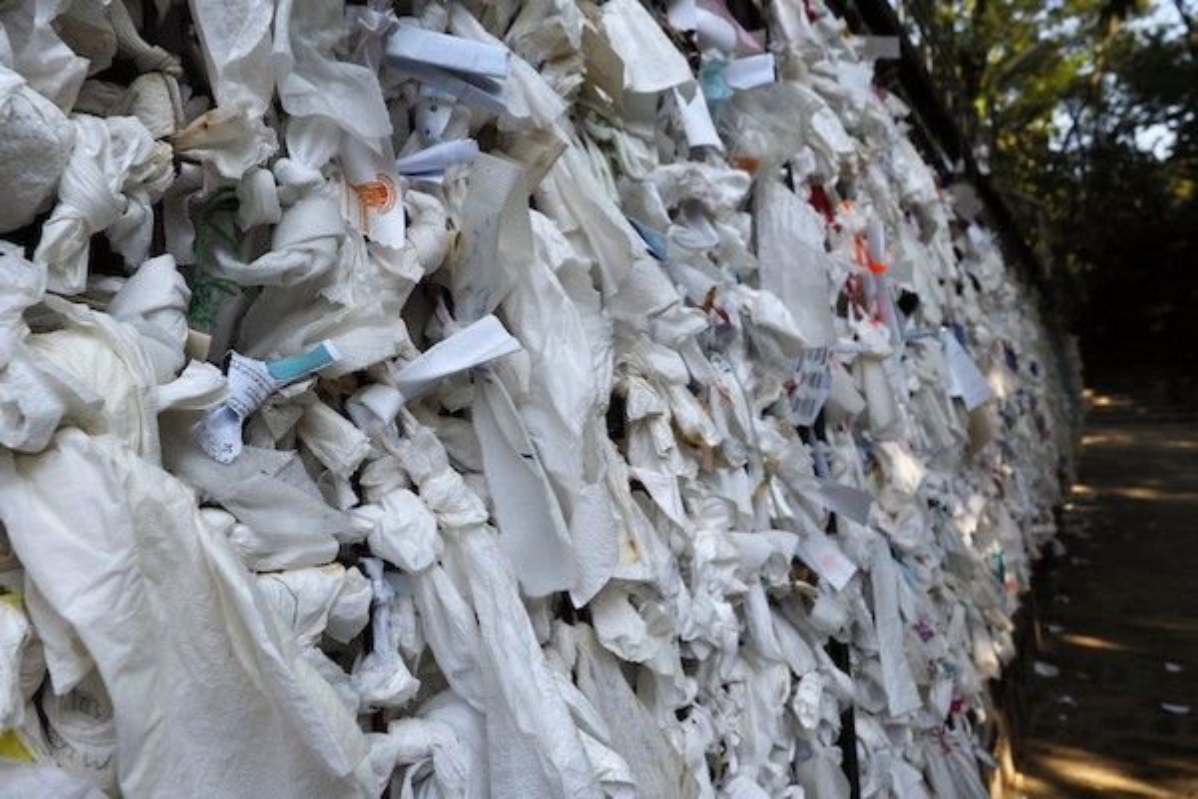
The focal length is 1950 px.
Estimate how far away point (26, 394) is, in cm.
71.0
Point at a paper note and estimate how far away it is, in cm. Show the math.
Pixel: (252, 396)
Edges: (198, 442), (330, 342)
Apparent size = sqrt((330 - 198)^2 + (442 - 342)^2) = 166 px
True size ≈ 7.0 cm
Depth = focal length * true size / apparent size = 1950 * 7.0 / 166 = 82.2 cm
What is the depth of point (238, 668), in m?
0.761
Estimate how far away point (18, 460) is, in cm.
72.2
